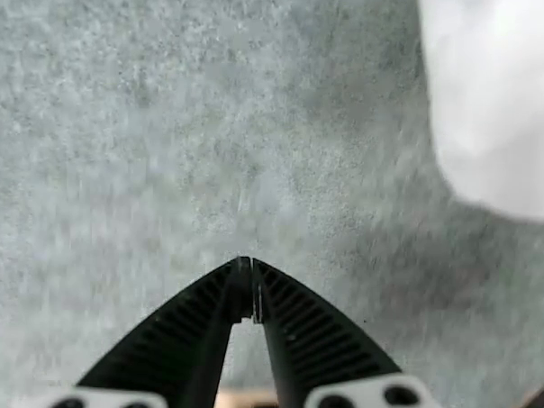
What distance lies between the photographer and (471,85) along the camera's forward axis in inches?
6.24

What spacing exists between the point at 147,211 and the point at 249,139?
5.8 centimetres

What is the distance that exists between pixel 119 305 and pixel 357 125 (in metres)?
0.146

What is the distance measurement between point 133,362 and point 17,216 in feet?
0.438

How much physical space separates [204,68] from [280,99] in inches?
1.24

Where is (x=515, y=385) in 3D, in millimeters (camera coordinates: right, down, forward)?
(140, 104, 237)

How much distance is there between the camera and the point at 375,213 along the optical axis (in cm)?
18.5

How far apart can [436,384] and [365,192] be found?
0.132 meters

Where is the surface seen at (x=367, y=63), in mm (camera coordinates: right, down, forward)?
(36, -53, 155)

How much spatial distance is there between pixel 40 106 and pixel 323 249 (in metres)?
0.135

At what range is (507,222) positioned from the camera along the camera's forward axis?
0.616ft

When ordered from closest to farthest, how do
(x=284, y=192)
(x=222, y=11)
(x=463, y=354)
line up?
1. (x=222, y=11)
2. (x=284, y=192)
3. (x=463, y=354)

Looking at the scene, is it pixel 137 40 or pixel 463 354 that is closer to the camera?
pixel 137 40

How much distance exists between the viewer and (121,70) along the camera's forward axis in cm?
15.5

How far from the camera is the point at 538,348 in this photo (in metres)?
0.224

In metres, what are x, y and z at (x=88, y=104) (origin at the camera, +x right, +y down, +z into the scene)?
(-0.072, -0.039, 0.161)

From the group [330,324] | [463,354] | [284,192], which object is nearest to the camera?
[330,324]

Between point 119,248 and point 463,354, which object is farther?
point 463,354

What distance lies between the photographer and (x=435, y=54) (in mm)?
153

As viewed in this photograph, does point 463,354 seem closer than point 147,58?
No

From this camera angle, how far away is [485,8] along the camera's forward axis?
146 millimetres

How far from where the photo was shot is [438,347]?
223mm

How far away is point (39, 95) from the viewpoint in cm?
15.9
